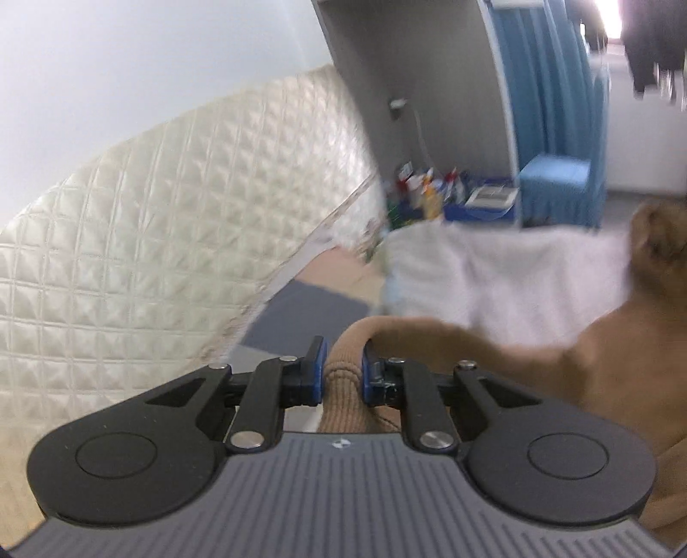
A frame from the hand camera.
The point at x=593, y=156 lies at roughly 104 cm from the camera.
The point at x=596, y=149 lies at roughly 101 cm from the camera.
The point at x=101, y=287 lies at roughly 36 cm from the camera.
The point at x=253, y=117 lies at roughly 60 cm from the camera.
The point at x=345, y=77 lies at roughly 92 cm from the camera.
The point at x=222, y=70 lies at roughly 63 cm from the camera.
